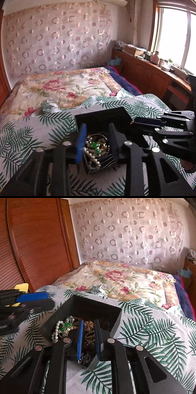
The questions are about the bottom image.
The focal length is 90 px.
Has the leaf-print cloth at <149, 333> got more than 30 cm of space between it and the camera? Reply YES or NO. NO
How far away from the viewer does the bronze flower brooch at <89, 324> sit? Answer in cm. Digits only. 20.3
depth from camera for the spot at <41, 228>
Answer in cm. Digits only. 66.6
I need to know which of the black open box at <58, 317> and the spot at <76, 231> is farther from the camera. spot at <76, 231>
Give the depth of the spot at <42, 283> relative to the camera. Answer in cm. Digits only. 89.4
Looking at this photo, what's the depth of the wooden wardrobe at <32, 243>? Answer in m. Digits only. 0.638
